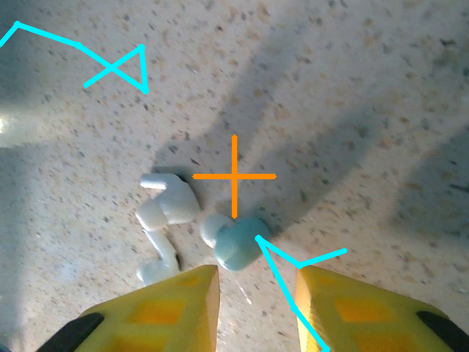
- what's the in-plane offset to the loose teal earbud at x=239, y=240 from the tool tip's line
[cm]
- Left 0.5 cm, up 0.7 cm
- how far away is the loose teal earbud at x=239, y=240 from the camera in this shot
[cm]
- 10.0 cm
